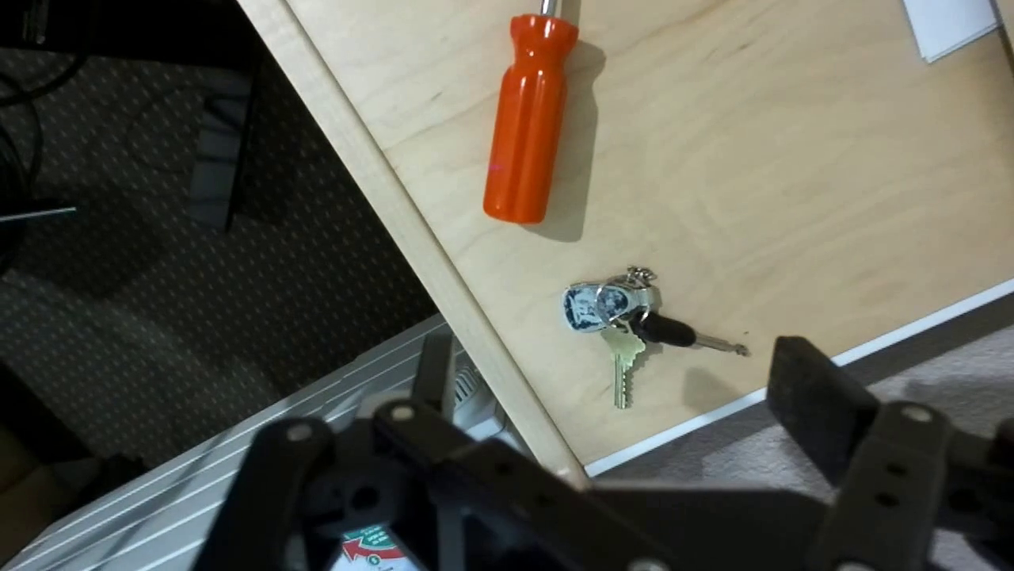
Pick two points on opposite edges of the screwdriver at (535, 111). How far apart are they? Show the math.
Real span ≈ 2.8 cm
Edge pixels: (498, 105), (562, 116)
Span in pixels = √((562 − 498)² + (116 − 105)²) = 65 px
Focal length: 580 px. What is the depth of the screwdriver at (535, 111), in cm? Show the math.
Distance = focal length × real span ÷ span in pixels = 580 × 2.8 ÷ 65 = 25.0 cm
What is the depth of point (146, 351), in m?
1.124
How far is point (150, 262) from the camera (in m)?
1.063
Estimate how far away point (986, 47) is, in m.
0.253
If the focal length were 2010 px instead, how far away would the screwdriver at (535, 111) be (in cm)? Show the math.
Distance = focal length × real span ÷ span in pixels = 2010 × 2.8 ÷ 65 = 86.6 cm
